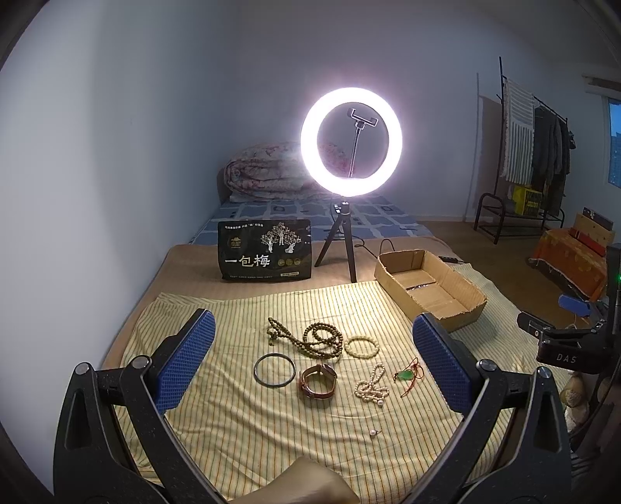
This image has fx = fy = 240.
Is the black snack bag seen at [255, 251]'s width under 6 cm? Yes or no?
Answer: No
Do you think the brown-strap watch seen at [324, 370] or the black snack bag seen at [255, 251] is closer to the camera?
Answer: The brown-strap watch is nearer.
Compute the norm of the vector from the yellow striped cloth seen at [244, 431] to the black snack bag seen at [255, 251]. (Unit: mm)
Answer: Roughly 411 mm in a straight line.
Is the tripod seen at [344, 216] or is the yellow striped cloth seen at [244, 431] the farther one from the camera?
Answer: Farther: the tripod
